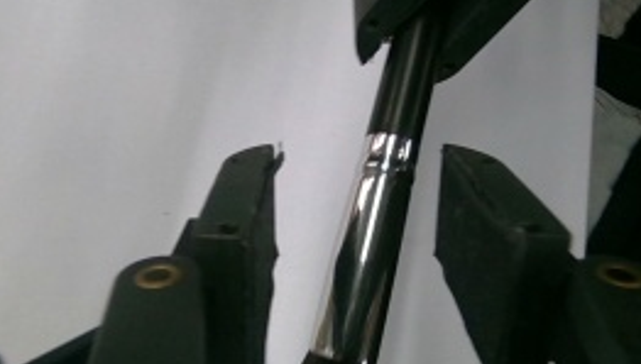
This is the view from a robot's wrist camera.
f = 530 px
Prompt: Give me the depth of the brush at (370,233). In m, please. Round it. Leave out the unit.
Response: 0.11

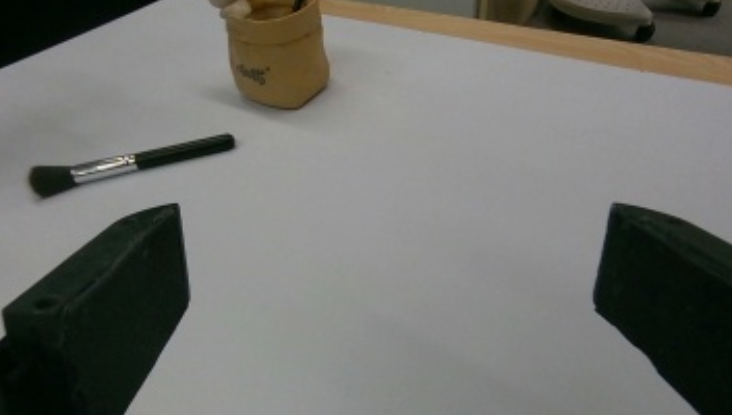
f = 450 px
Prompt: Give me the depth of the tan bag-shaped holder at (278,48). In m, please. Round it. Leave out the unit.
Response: 0.34

